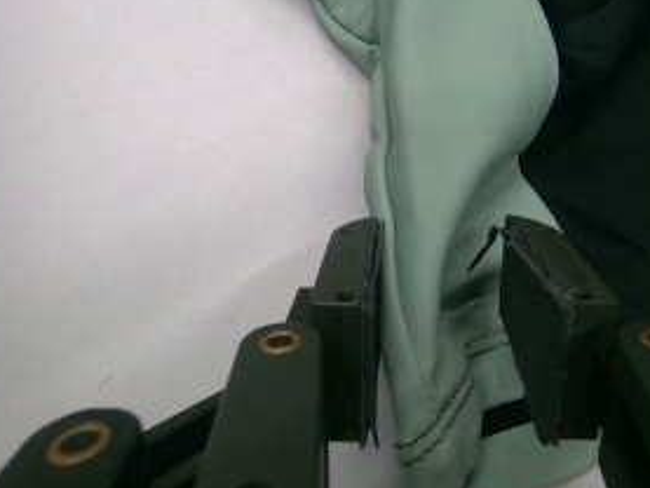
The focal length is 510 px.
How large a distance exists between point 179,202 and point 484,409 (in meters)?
0.101

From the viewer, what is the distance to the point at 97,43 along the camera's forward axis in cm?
19.3

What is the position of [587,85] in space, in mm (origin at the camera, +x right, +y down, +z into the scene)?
(92, -55, 166)

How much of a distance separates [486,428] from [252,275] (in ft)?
0.231

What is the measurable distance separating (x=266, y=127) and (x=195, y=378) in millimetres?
79

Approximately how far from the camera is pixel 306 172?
0.497ft

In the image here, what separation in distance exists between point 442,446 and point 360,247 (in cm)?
3.7

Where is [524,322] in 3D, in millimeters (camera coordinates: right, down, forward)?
(33, 13, 82)

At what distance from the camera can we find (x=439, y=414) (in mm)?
83

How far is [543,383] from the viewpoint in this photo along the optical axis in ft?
0.243

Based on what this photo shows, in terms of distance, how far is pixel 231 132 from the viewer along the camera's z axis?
0.163 metres

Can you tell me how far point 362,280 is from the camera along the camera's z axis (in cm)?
7.7

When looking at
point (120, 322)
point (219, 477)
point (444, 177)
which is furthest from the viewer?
point (120, 322)

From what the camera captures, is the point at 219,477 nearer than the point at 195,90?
Yes

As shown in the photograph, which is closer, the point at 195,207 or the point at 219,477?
the point at 219,477

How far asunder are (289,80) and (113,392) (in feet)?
0.354

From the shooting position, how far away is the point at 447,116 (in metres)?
0.124

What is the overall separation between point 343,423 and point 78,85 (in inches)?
6.24

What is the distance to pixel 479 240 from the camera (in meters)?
0.115

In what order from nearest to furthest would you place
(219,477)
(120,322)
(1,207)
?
(219,477) < (120,322) < (1,207)

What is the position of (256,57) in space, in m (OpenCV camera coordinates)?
(-0.023, -0.065, 0.181)

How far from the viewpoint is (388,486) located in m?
0.101

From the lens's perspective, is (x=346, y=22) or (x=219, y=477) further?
(x=346, y=22)
